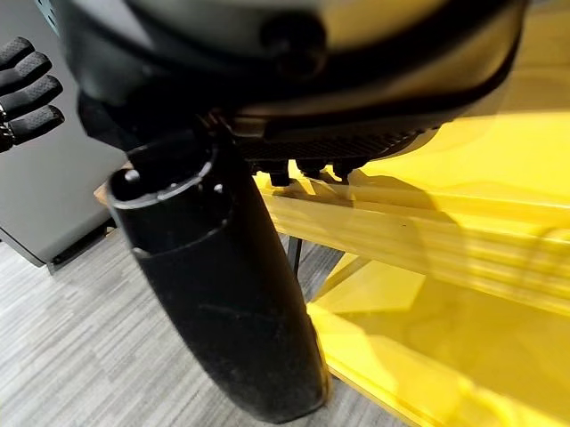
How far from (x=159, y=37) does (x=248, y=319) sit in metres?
0.061

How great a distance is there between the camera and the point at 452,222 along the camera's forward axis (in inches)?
4.86

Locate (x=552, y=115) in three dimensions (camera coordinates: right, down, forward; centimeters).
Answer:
(15.3, -6.1, 15.3)

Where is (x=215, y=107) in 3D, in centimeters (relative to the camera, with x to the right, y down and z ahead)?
(-1.4, -2.4, 5.6)

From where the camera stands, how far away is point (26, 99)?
0.722 feet

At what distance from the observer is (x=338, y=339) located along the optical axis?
516mm

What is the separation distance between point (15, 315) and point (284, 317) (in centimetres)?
202.4

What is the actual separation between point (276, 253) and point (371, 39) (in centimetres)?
4.8

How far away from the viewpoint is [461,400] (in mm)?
380

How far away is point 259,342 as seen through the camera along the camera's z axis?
7.1cm

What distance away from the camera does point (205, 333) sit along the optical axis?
2.66 inches

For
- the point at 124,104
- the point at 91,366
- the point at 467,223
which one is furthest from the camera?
the point at 91,366

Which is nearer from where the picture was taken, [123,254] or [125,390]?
[125,390]

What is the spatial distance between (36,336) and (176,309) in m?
1.689

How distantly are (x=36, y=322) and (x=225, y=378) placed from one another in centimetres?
178.6

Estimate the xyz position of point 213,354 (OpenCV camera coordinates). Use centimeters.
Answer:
(-1.9, 3.5, 7.1)

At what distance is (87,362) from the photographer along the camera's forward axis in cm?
99.2

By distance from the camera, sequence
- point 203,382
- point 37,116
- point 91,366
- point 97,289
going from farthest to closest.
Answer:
point 97,289, point 91,366, point 203,382, point 37,116

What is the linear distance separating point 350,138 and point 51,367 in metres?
1.464

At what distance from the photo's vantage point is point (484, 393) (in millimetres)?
375

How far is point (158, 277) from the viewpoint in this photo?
0.060m

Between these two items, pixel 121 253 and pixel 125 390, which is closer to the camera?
pixel 125 390

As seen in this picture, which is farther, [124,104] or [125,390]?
[125,390]
